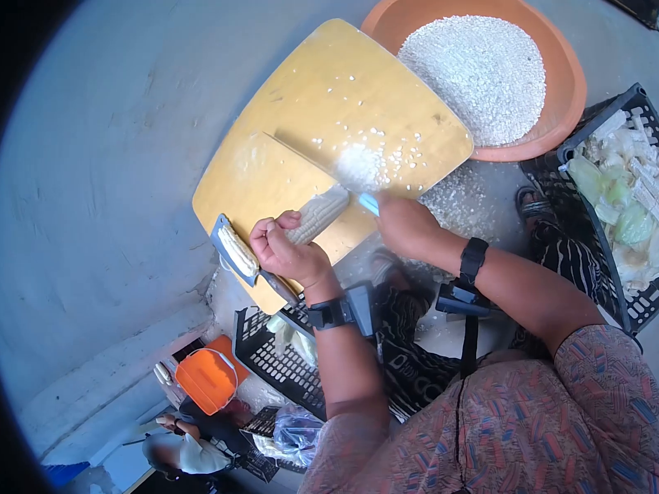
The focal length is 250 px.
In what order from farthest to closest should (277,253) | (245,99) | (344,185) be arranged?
1. (245,99)
2. (344,185)
3. (277,253)

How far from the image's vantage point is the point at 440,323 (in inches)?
28.18

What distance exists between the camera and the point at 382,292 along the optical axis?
0.587 meters

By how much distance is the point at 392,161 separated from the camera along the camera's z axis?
38.3 cm

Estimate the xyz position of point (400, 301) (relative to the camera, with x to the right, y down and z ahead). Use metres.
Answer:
(0.175, 0.134, 0.600)

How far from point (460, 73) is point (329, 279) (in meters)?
0.485

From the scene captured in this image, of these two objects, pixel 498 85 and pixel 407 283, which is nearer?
pixel 498 85

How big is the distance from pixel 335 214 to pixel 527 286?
28.2 centimetres

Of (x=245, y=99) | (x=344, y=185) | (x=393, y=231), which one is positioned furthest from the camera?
(x=245, y=99)

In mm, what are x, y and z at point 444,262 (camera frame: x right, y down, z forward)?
(139, 18, 287)

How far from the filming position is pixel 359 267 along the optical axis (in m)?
0.818

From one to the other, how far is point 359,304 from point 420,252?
10.2 centimetres

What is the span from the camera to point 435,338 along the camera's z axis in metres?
0.737

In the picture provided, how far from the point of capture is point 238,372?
1.101 metres

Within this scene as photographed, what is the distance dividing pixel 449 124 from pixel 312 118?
0.242 m

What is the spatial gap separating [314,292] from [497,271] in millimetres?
224

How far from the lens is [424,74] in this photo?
0.446 meters

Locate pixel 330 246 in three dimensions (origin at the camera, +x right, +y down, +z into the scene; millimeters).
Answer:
(1, 0, 479)

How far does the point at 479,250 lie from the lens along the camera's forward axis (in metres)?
0.252

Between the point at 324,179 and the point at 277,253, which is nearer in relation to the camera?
the point at 277,253

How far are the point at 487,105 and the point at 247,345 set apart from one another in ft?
3.280

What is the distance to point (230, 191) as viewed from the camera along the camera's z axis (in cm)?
55.7

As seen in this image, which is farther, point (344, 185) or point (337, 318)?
point (344, 185)
